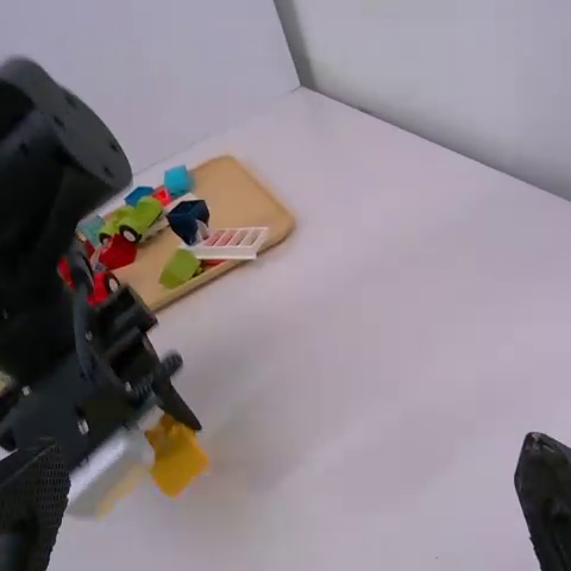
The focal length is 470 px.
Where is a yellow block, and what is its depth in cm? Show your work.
Pixel: (181, 458)
Edge pixels: (149, 430), (193, 477)
Apparent span = sqrt((193 - 149)^2 + (477 - 430)^2) = 64 px
Real span ≈ 4.2 cm
Depth = focal length * real span / apparent span = 470 * 4.2 / 64 = 30.8 cm
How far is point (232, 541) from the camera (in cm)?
28.8
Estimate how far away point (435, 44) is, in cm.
49.3
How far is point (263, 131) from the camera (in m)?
0.748
